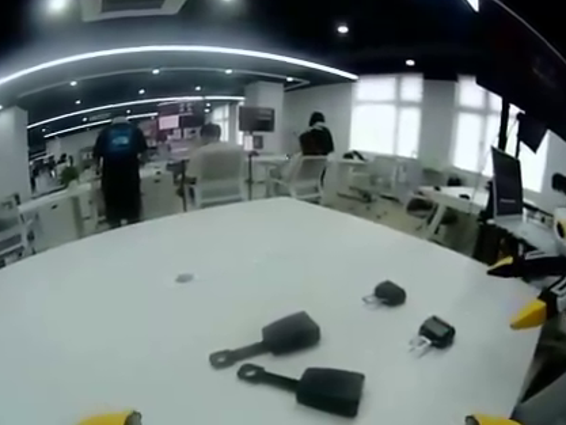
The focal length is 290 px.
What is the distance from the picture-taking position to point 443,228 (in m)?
2.303

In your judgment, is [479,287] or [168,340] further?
[479,287]

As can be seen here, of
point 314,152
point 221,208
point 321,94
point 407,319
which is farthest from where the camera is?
point 321,94

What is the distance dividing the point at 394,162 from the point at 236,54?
3.239 meters

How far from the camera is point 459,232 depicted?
7.278 ft

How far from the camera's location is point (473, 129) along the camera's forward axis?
358.8cm

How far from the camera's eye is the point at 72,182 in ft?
9.251

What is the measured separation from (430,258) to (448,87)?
14.413 feet

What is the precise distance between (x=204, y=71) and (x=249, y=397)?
6178mm

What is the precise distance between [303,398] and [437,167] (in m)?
4.649

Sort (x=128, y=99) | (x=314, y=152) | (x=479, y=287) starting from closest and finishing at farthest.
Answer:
(x=479, y=287)
(x=314, y=152)
(x=128, y=99)

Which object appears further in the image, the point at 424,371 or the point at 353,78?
the point at 353,78

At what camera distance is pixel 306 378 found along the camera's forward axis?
0.919ft

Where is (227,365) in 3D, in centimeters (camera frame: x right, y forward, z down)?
(-7.5, 32.6, 19.4)

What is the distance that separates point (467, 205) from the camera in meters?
1.797

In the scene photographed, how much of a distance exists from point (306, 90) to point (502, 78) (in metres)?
6.088

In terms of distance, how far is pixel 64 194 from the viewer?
233.3cm

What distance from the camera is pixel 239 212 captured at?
1184 millimetres

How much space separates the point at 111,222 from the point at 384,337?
3055mm

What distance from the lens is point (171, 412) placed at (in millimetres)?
245

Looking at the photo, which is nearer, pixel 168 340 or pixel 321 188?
pixel 168 340

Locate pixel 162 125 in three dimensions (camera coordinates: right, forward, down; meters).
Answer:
(-1.724, 3.798, -1.335)

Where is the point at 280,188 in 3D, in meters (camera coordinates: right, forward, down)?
(-0.035, 3.673, -0.315)
